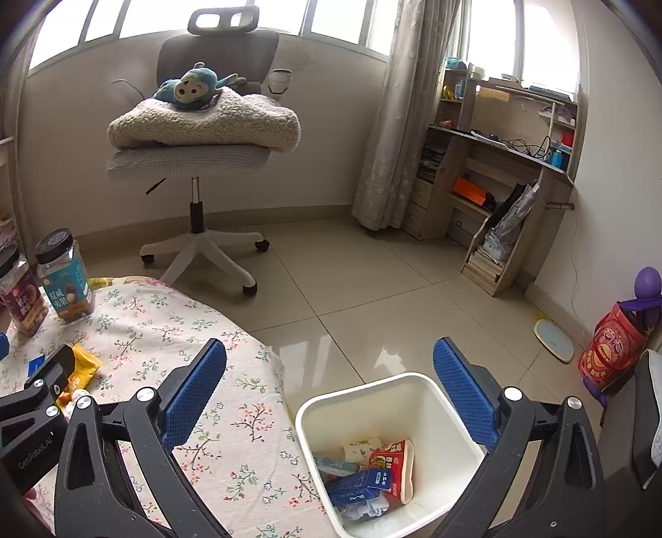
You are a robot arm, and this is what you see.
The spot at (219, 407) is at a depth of 27.1 cm.
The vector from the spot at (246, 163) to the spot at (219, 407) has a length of 54.2 cm.
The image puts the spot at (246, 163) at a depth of 57.5 cm.
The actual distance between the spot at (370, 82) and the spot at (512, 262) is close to 124.9 cm.
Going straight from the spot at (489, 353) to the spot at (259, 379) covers 83.3 cm.
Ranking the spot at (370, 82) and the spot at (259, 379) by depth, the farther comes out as the spot at (370, 82).
